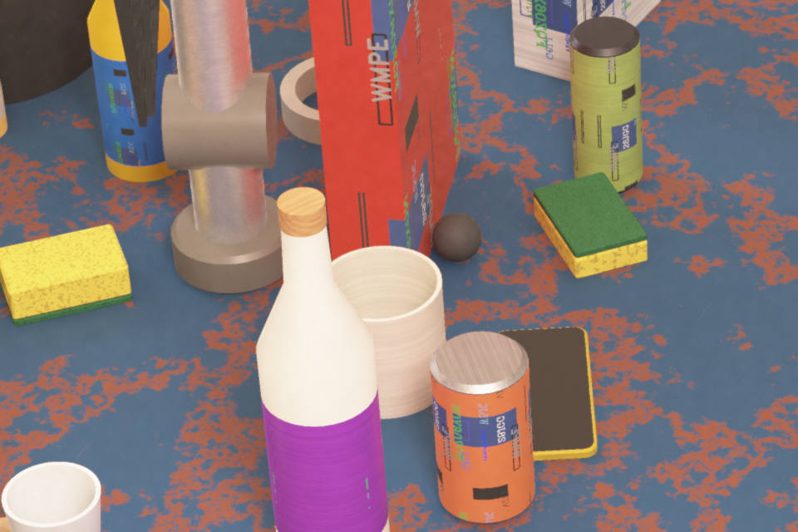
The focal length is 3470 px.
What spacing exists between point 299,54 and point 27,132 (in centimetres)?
23.6

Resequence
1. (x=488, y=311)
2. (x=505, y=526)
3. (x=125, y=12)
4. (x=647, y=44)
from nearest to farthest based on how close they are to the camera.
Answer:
(x=125, y=12), (x=505, y=526), (x=488, y=311), (x=647, y=44)

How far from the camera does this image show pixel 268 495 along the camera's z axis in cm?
240.9

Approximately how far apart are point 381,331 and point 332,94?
174 millimetres

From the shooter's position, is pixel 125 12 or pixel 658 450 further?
pixel 658 450

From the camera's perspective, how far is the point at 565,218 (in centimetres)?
260.4

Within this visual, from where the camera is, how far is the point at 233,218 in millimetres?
2574

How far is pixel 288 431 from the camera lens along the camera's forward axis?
2240 millimetres

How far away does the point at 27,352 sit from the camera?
255.5 cm

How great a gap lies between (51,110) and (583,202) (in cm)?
46.7

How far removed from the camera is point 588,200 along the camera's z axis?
2.620 meters

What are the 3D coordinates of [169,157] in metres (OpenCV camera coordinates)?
(-0.167, -0.079, 2.534)

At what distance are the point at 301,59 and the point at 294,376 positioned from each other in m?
0.680

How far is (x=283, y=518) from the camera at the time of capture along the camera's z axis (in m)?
2.296

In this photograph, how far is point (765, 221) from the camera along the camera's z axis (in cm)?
262.8

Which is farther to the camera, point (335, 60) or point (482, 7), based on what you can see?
point (482, 7)

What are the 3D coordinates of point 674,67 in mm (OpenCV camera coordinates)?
(222, -160, 2802)
